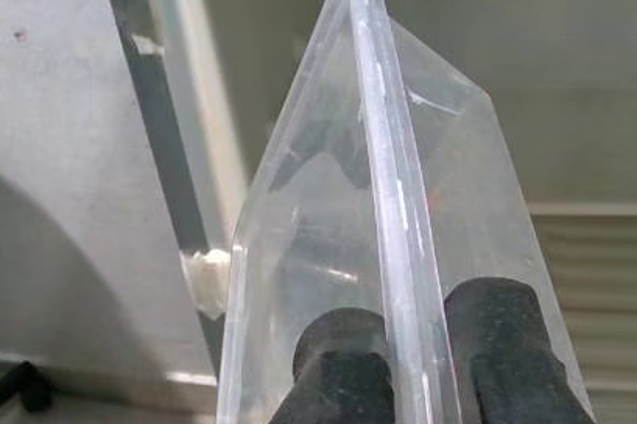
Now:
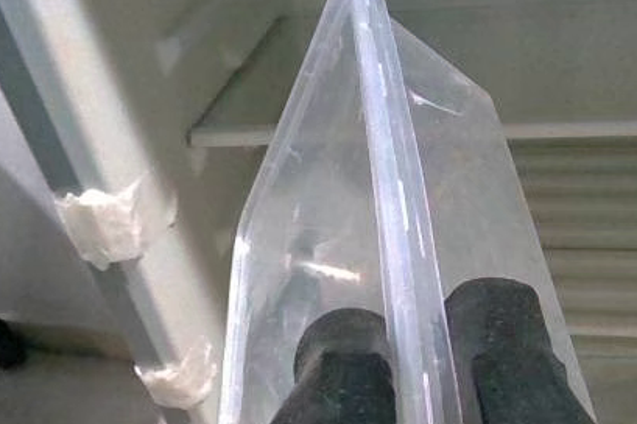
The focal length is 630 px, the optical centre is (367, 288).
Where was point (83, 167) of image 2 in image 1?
[214, 230]
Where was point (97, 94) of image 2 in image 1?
[232, 169]
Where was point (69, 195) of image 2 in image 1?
[197, 254]
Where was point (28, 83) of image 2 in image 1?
[183, 160]
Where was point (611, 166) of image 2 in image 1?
out of view
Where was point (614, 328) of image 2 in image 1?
out of view
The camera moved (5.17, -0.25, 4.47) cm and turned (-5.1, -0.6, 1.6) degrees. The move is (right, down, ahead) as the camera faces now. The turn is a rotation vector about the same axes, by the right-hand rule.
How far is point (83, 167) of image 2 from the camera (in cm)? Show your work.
In image 1: (214, 230)
Lens distortion: small
With the camera's turn undone = (214, 230) rotated by (5.1, 0.6, -1.6) degrees = (217, 177)
Shift in x = 217 − 83 = 134 px
Pixels from centre = 217 − 367 = -150 px
Depth = (focal length × move right − pixels from centre × move ahead) / shift = (630 × 5.17 − (-150) × 4.47) / 134 = (3257.1 − (-670.5)) / 134 = 3927.6 / 134 = 29.3 cm
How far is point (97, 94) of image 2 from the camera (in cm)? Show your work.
In image 1: (232, 169)
Lens distortion: small
With the camera's turn undone = (232, 169) rotated by (5.1, 0.6, -1.6) degrees = (232, 114)
Shift in x = 232 − 97 = 135 px
Pixels from centre = 232 − 367 = -135 px
Depth = (focal length × move right − pixels from centre × move ahead) / shift = (630 × 5.17 − (-135) × 4.47) / 135 = (3257.1 − (-603.45)) / 135 = 3860.55 / 135 = 28.6 cm
